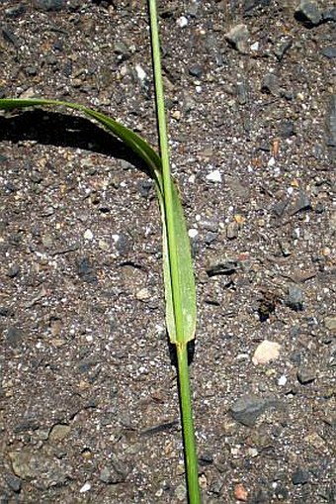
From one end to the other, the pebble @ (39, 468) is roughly 1.9 centimetres.
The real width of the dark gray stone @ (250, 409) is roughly 0.9 centimetres.
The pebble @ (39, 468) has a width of 0.9 centimetres.
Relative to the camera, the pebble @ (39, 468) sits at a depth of 38.7 centimetres.
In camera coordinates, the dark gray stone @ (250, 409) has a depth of 39.7 centimetres.
